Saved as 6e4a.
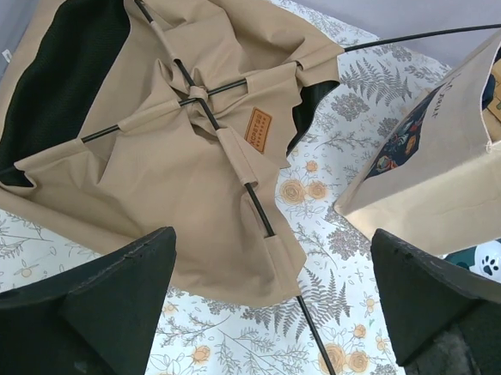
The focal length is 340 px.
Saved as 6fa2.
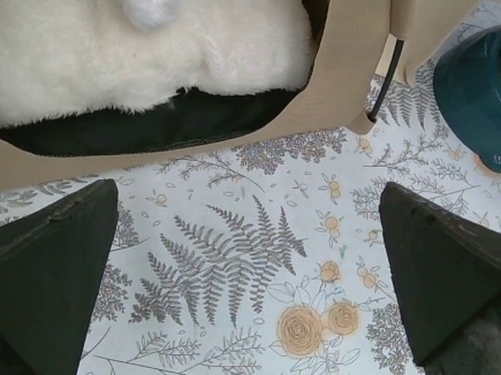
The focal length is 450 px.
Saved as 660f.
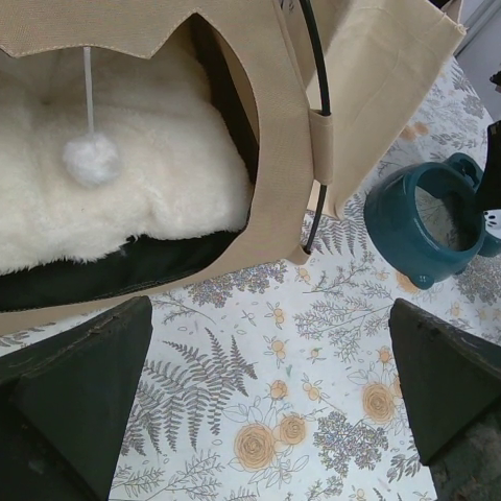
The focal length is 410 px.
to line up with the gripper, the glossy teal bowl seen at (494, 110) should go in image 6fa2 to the left.
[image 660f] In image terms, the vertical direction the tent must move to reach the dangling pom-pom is down.
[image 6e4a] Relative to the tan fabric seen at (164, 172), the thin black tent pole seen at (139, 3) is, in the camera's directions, 5 centimeters to the left, 22 centimeters up and 4 centimeters forward.
